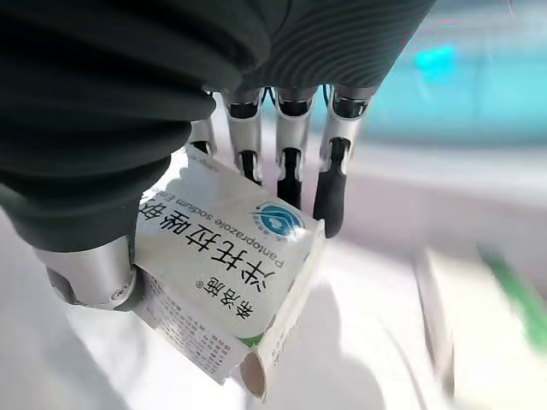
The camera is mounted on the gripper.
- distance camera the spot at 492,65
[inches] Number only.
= 5.3
